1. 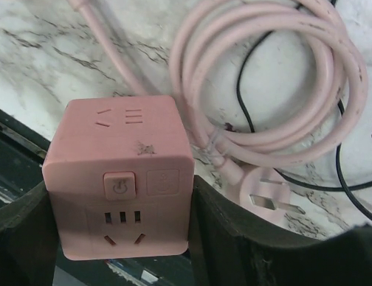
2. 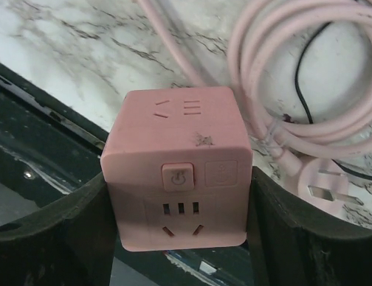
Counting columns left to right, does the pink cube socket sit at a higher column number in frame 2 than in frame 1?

Yes

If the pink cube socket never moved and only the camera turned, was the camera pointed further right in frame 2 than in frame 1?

No

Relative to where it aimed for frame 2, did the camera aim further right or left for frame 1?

Right

